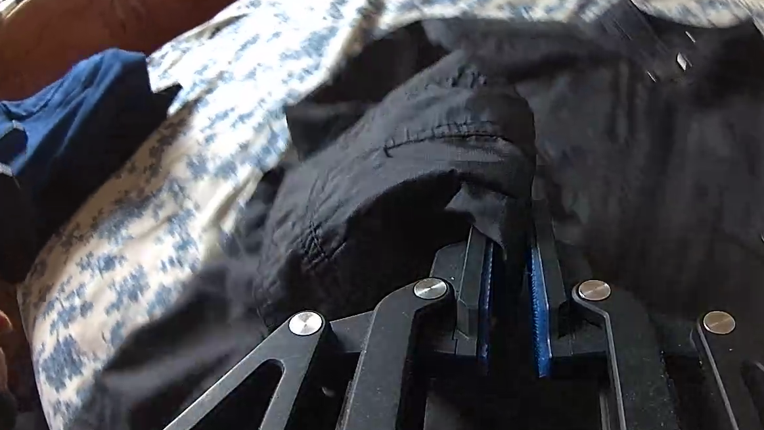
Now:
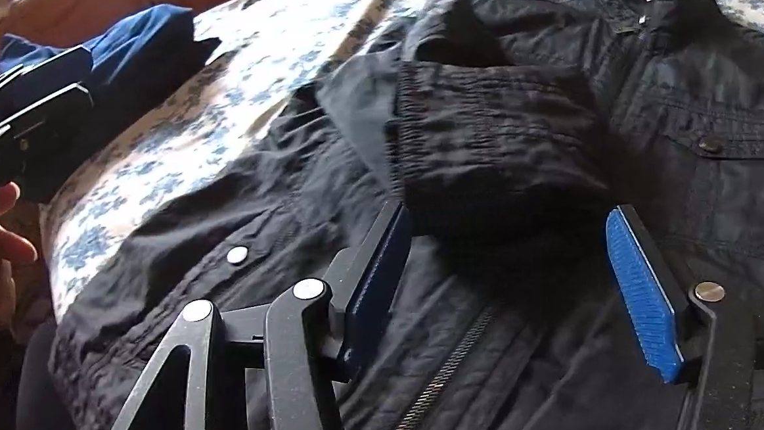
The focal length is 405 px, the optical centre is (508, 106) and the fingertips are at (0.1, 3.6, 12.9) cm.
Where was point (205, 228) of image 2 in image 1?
[177, 366]
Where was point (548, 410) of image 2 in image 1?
out of view
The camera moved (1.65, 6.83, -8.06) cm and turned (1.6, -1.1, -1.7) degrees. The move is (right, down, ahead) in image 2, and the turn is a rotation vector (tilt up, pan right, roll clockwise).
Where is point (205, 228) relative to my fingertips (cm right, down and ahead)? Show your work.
In image 1: (177, 366)
Lens distortion: too large to triangulate
Depth by eye ~ 21.8 cm
Right of the camera ~ -21.5 cm
Down from the camera ~ 8.6 cm
Offset = (right, down, depth) - fingertips = (-21.5, 8.6, 21.8) - (0.1, 3.6, 12.9) = (-21.6, 5.0, 8.9) cm
If I closed now, would that point be between the fingertips? no
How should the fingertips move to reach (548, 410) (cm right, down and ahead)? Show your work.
In image 1: out of view, so can't triangulate
Depth by eye ~ 14.0 cm
Right of the camera ~ 1.8 cm
Down from the camera ~ 13.3 cm
Offset = (right, down, depth) - fingertips = (1.8, 13.3, 14.0) - (0.1, 3.6, 12.9) = (1.7, 9.7, 1.1) cm
If I closed now, would that point be between the fingertips? no
